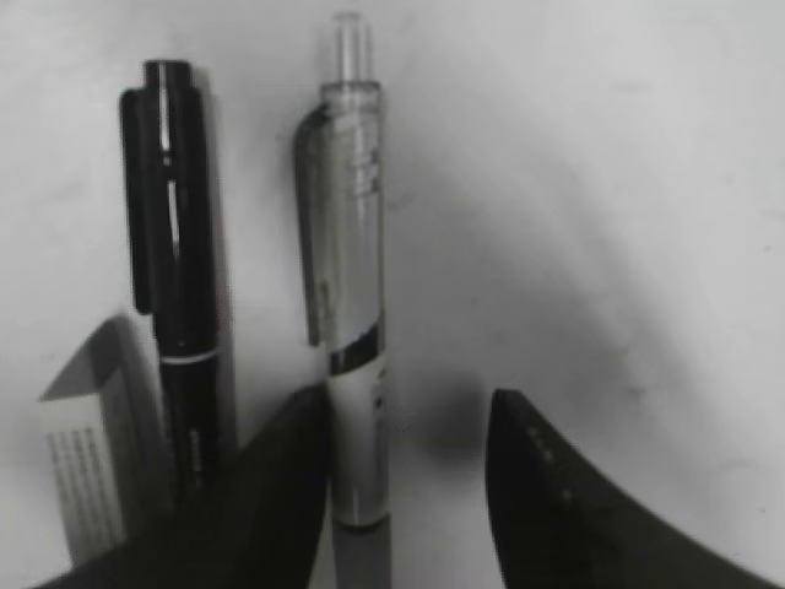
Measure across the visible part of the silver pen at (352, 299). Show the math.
Real span ~ 1.5 cm
Edges: (306, 301), (384, 299)
Span in the image = sqrt((384 - 306)**2 + (301 - 299)**2) = 78 px
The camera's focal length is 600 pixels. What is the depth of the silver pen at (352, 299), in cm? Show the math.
Depth = focal length * real span / span in the image = 600 * 1.5 / 78 = 11.5 cm
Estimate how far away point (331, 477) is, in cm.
12.0
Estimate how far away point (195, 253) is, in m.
0.102
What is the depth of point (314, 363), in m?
0.122
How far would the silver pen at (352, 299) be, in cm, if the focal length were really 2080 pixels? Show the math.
Depth = focal length * real span / span in the image = 2080 * 1.5 / 78 = 40.0 cm
